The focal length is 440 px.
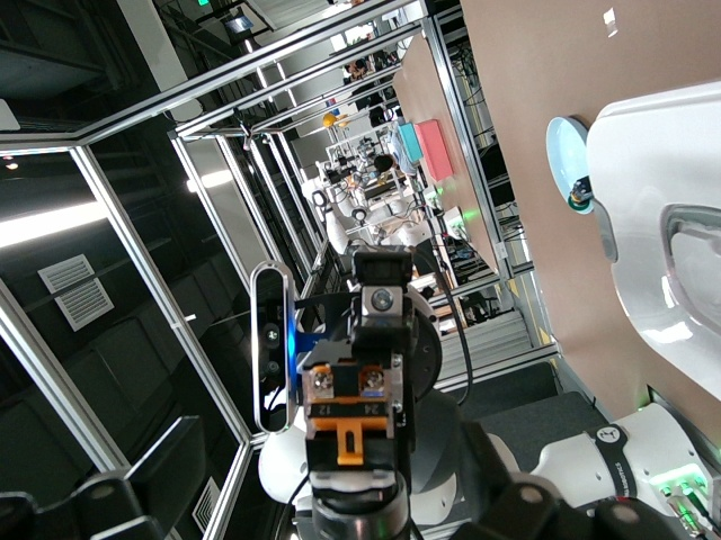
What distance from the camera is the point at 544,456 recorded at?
0.758m

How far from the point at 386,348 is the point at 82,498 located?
10.6cm

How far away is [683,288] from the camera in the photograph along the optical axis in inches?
12.86

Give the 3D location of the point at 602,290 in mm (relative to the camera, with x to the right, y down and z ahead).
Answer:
(496, 39, 901)

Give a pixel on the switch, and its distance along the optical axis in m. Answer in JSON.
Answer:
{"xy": [358, 411], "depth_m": 0.153}

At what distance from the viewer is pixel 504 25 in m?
0.952

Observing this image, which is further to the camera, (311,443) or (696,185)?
(696,185)

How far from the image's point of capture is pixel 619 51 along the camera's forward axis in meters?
0.573

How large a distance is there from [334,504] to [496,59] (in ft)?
3.801

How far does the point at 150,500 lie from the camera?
4.46 inches

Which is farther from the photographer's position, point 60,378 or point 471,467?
point 60,378

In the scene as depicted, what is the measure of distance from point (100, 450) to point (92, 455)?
0.069 feet

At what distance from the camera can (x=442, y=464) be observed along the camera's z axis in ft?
1.280

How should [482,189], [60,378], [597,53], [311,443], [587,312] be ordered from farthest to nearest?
[482,189] > [587,312] > [60,378] > [597,53] > [311,443]

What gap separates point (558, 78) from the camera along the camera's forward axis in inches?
30.57

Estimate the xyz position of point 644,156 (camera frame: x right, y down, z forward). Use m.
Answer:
(0.203, -0.083, 0.311)

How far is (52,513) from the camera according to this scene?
10.5cm

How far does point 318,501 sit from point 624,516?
0.103 metres
